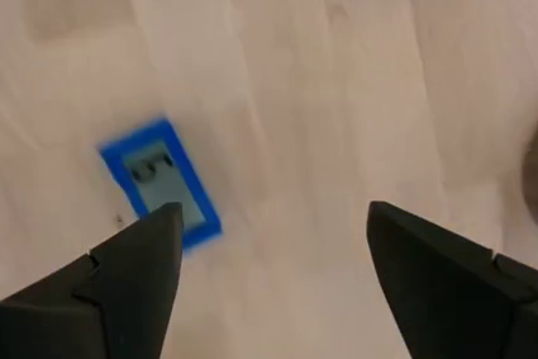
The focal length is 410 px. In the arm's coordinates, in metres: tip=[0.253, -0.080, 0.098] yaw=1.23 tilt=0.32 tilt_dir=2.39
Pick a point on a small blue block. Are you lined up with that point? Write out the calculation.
Small blue block: pixel (147, 160)
Spot straight below the gripper: (230, 173)
Error right in the image ≈ -0.039 m
Error up in the image ≈ 0.008 m
Image right, in the arm's axes = (cos(yaw), sin(yaw)) = (cos(1.23), sin(1.23)) = (0.334, 0.942)
Image up, in the arm's axes = (-sin(yaw), cos(yaw)) = (-0.942, 0.334)
Move = error right × image right + error up × image up = -0.039 × (0.334, 0.942) + 0.008 × (-0.942, 0.334) = (-0.021, -0.034) m
Goal = tip + move = (0.253, -0.080) + (-0.021, -0.034) = (0.232, -0.114) m
Distance to move = √((-0.021)² + (-0.034)²) = 0.040 m
Lined up (within 0.02 m)? 0.040 ≥ 0.02, so no
